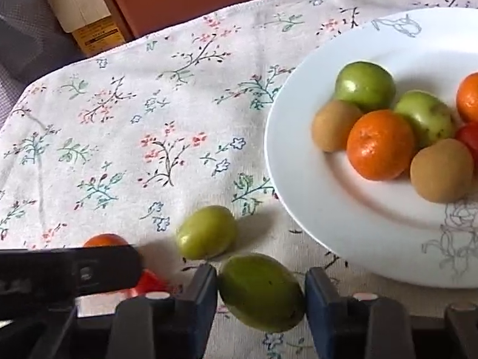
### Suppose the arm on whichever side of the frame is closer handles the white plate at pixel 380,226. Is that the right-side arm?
yes

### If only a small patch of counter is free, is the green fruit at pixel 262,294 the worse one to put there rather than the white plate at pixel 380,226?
no

